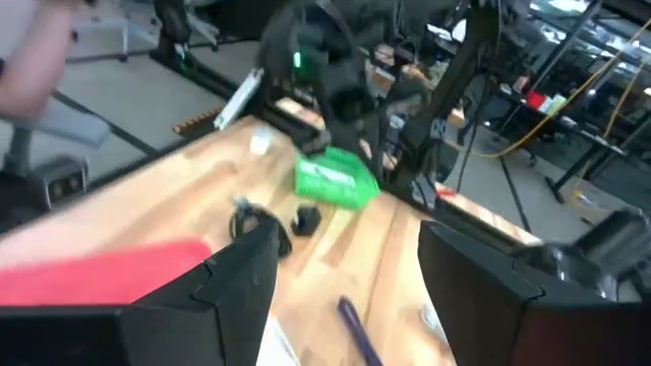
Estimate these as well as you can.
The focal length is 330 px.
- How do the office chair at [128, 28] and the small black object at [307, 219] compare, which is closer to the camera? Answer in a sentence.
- It looks like the small black object is nearer.
